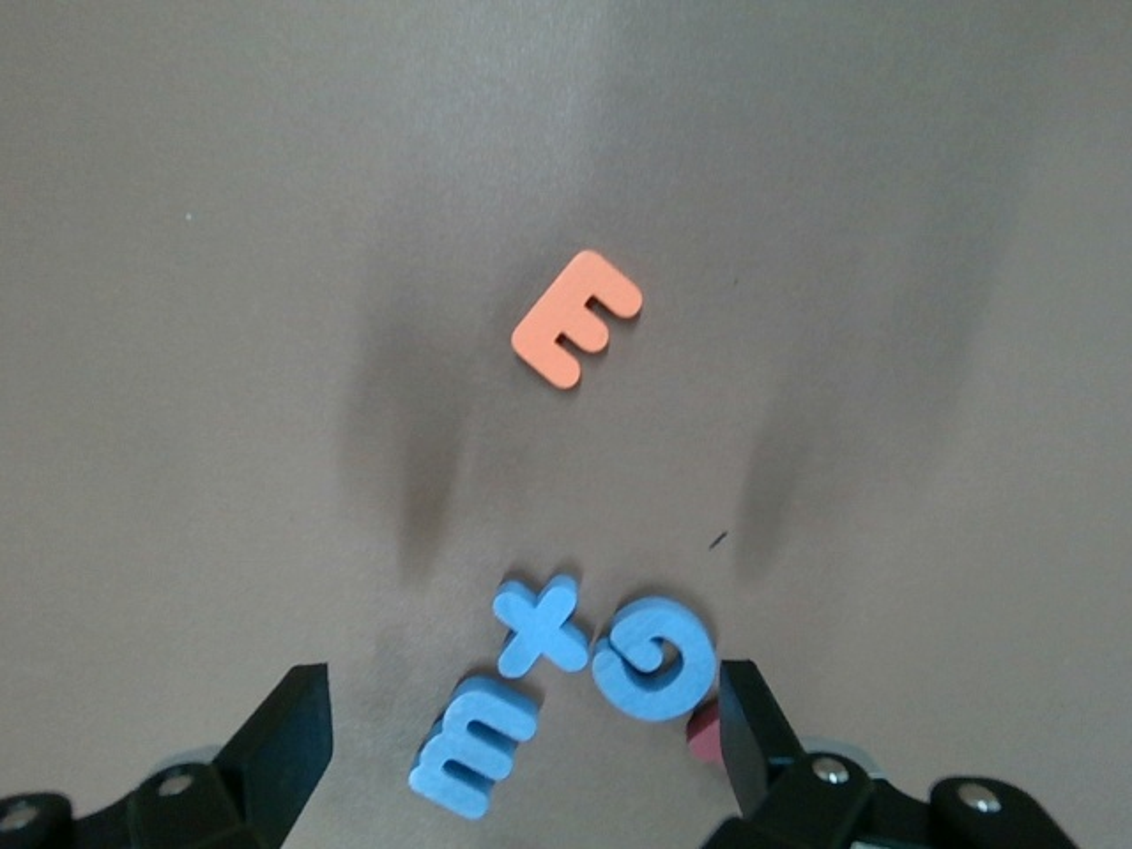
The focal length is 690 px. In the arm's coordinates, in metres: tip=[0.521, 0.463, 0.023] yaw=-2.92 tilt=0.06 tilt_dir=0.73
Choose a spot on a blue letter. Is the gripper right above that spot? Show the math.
Blue letter: pixel (655, 619)
Spot straight below the gripper: (531, 644)
Gap right in the picture ≈ 0.033 m
Gap up in the picture ≈ 0.006 m
Picture right, in the arm's axes = (cos(yaw), sin(yaw)) = (cos(-2.92), sin(-2.92)) = (-0.976, -0.220)
Picture up, in the arm's axes = (-sin(yaw), cos(yaw)) = (0.220, -0.976)
Move = gap right · picture right + gap up · picture up = 0.033 · (-0.976, -0.220) + 0.006 · (0.220, -0.976) = (-0.031, -0.013) m
New position = tip + move = (0.521, 0.463) + (-0.031, -0.013) = (0.490, 0.450) m
Length of the move = √((-0.031)² + (-0.013)²) = 0.034 m
Lined up (within 0.02 m)? 0.034 ≥ 0.02, so no
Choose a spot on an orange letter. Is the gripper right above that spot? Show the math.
Orange letter: pixel (559, 313)
Spot straight below the gripper: (531, 644)
Gap right in the picture ≈ 0.009 m
Gap up in the picture ≈ 0.086 m
Picture right, in the arm's axes = (cos(yaw), sin(yaw)) = (cos(-2.92), sin(-2.92)) = (-0.976, -0.220)
Picture up, in the arm's axes = (-sin(yaw), cos(yaw)) = (0.220, -0.976)
Move = gap right · picture right + gap up · picture up = 0.009 · (-0.976, -0.220) + 0.086 · (0.220, -0.976) = (0.010, -0.086) m
New position = tip + move = (0.521, 0.463) + (0.010, -0.086) = (0.531, 0.377) m
Length of the move = √(0.010² + (-0.086)²) = 0.087 m
Lined up (within 0.02 m)? 0.087 ≥ 0.02, so no
